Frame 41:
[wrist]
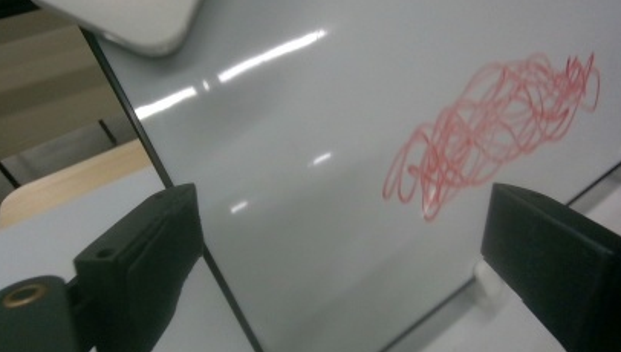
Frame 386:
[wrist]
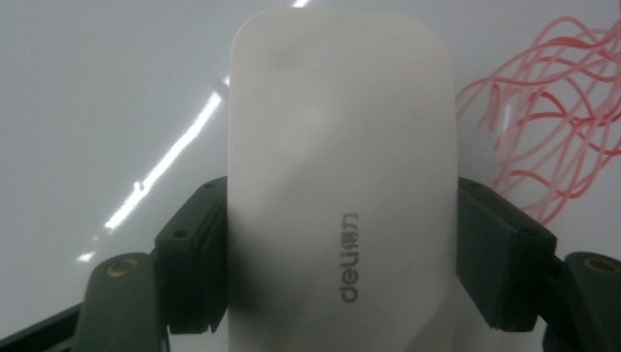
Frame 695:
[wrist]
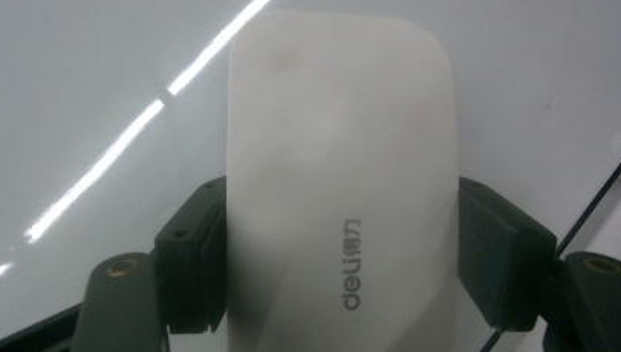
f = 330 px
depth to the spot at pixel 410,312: 8.5 cm
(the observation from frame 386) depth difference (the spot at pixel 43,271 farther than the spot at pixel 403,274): 3.1 cm
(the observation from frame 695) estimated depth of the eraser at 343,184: 8.5 cm
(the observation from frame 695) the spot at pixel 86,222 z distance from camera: 12.3 cm
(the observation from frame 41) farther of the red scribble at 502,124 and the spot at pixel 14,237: The spot at pixel 14,237
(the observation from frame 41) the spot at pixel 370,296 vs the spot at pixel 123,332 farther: The spot at pixel 370,296
